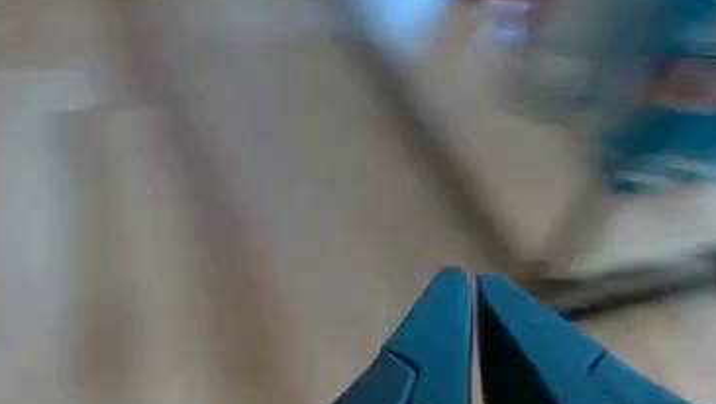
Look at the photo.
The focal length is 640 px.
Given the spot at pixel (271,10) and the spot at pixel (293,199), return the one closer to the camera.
the spot at pixel (293,199)
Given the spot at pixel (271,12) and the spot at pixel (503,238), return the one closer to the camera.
the spot at pixel (503,238)
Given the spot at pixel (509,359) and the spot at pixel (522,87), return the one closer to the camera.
the spot at pixel (509,359)
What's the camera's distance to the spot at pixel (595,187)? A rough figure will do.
about 15 in
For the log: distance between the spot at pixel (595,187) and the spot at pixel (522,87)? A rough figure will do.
about 3 in
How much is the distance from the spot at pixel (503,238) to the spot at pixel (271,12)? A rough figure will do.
about 12 in
